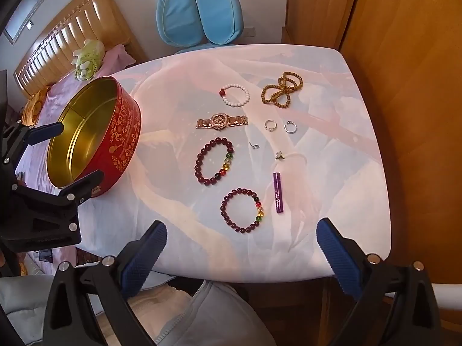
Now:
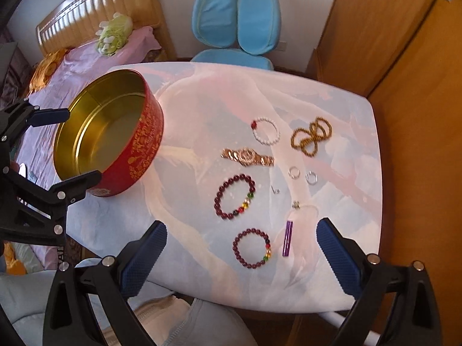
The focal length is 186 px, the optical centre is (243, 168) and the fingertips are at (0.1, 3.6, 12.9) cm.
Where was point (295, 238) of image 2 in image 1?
[287, 191]
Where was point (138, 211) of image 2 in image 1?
[129, 201]
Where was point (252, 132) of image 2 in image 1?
[222, 99]
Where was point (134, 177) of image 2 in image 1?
[119, 167]
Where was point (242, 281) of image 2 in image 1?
[239, 250]
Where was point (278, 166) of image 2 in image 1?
[253, 123]
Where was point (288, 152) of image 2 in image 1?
[261, 108]
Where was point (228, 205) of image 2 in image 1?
[209, 170]
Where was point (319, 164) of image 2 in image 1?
[295, 112]
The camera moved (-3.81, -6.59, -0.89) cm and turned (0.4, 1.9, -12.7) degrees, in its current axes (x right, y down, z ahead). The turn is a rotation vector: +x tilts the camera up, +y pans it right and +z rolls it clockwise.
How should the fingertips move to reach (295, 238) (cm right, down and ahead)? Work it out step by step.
In image 1: (287, 191)
Lens distortion: too large to triangulate
Estimated depth ~ 27.7 cm
Right of the camera ~ 8.5 cm
Down from the camera ~ 11.4 cm
From the fingertips = (right, down, depth) - fingertips = (8.5, 11.4, 27.7) - (0.1, 3.6, 12.9) = (8.4, 7.8, 14.8) cm
If I closed now, would that point be between the fingertips? no
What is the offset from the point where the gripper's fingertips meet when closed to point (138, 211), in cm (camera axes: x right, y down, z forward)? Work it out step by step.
In image 1: (129, 201)
Lens distortion: too large to triangulate
Estimated depth ~ 28.3 cm
Right of the camera ~ -18.4 cm
Down from the camera ~ 7.6 cm
From the fingertips = (right, down, depth) - fingertips = (-18.4, 7.6, 28.3) - (0.1, 3.6, 12.9) = (-18.5, 4.0, 15.4) cm
If I closed now, would that point be between the fingertips? no
